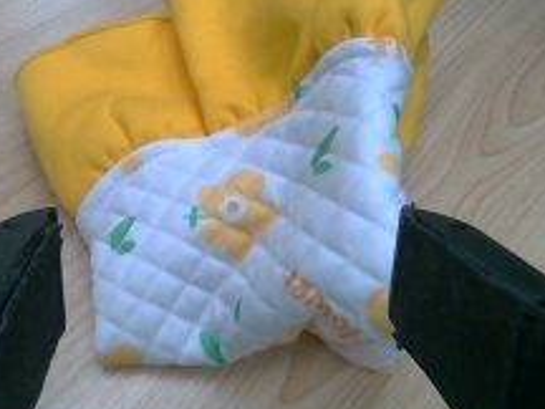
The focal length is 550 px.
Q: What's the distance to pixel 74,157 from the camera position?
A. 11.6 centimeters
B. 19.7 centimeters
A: B.
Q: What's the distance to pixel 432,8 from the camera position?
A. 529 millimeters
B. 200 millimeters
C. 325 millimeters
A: B.
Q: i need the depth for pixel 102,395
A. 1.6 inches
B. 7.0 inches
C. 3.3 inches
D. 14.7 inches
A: B.
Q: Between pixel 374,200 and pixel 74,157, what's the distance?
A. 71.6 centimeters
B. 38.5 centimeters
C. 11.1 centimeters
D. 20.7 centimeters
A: C.
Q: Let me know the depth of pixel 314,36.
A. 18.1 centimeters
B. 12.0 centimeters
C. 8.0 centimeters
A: A.
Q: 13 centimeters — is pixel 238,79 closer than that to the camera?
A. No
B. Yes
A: A.
